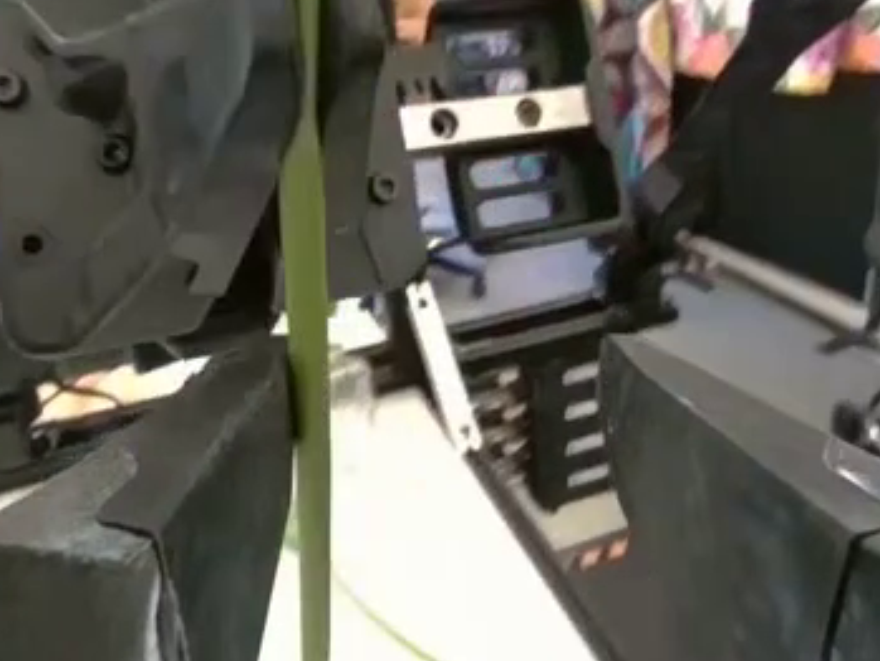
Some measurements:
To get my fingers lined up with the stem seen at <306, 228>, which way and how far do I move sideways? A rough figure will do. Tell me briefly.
2 centimeters to the left, approximately.

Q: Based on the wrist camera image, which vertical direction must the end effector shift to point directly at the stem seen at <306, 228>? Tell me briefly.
Up, in its own frame.

